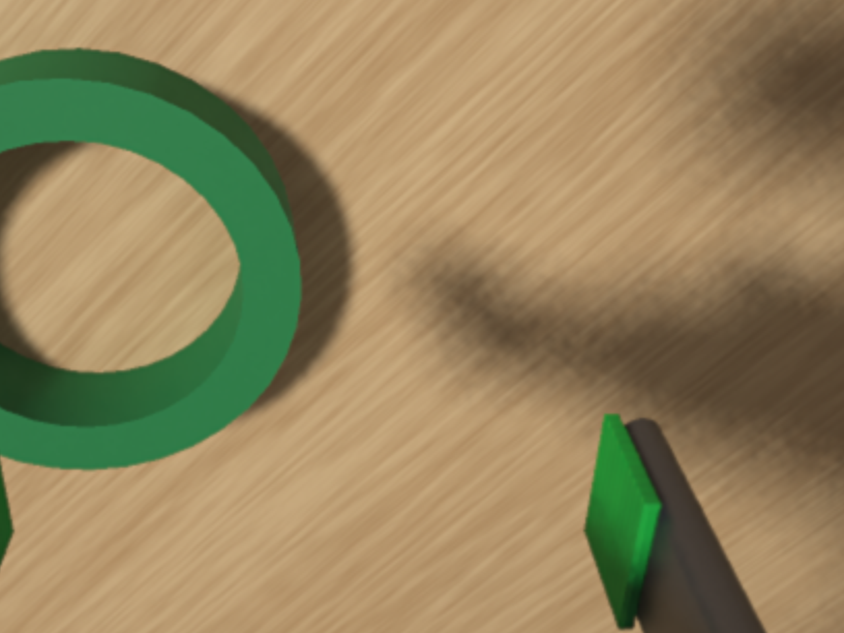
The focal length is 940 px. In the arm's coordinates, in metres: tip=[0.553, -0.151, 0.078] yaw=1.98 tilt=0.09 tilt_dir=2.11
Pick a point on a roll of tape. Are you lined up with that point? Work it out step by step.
Roll of tape: pixel (27, 389)
Spot straight below the gripper: (259, 122)
Gap right in the picture ~ -0.061 m
Gap up in the picture ~ -0.065 m
Picture right, in the arm's axes = (cos(yaw), sin(yaw)) = (cos(1.98), sin(1.98)) = (-0.398, 0.917)
Picture up, in the arm's axes = (-sin(yaw), cos(yaw)) = (-0.917, -0.398)
Move = gap right * picture right + gap up * picture up = -0.061 * (-0.398, 0.917) + (-0.065) * (-0.917, -0.398) = (0.084, -0.030) m
New position = tip + move = (0.553, -0.151) + (0.084, -0.030) = (0.637, -0.181) m
Distance to move = sqrt(0.084**2 + (-0.030)**2) = 0.089 m
Lined up (within 0.02 m)? 0.089 >= 0.02, so no
